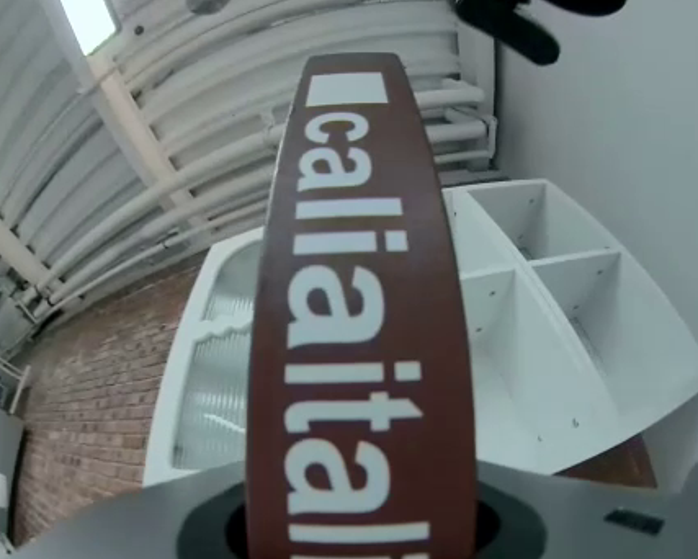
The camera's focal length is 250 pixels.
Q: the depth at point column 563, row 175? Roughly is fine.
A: Approximately 83 cm.
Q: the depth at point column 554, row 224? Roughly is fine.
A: Approximately 57 cm.
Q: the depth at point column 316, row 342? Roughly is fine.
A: Approximately 6 cm.
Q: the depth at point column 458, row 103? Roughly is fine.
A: Approximately 96 cm.
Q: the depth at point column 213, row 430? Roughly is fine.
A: Approximately 30 cm.
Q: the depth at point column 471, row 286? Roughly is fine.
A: Approximately 42 cm.
